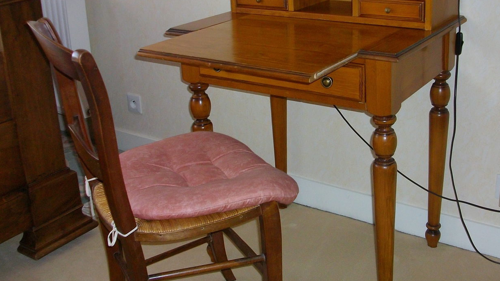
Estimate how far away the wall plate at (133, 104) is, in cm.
267.7
